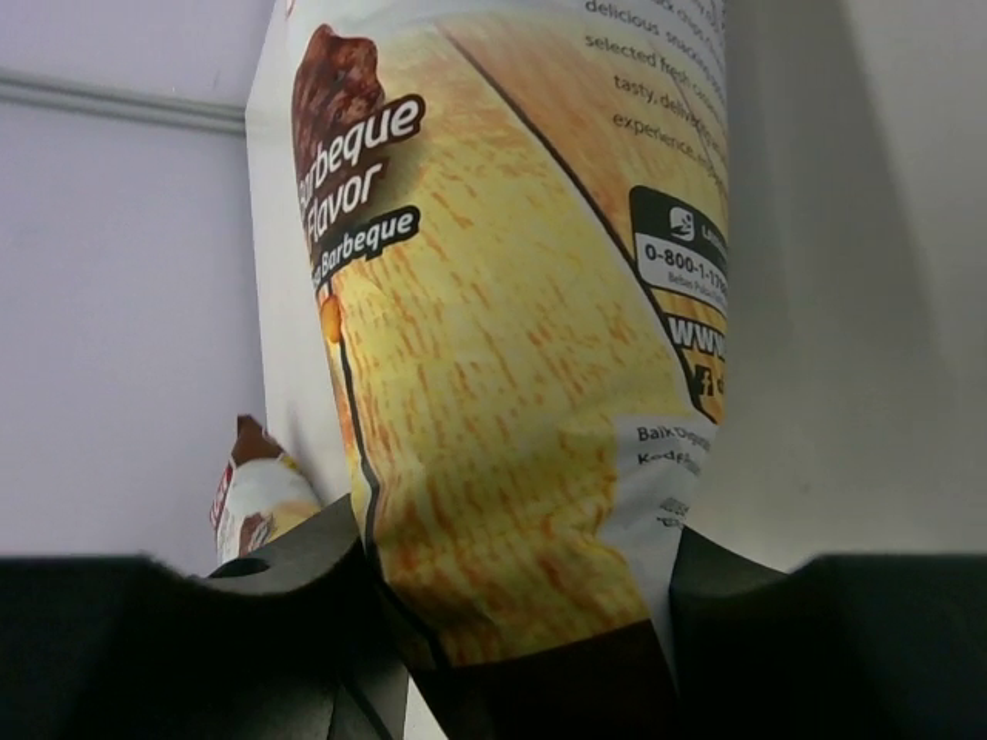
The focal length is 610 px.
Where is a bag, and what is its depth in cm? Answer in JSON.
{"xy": [494, 387], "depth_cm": 7.8}
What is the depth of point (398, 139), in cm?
8.8
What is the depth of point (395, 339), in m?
0.083
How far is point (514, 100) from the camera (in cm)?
8.6
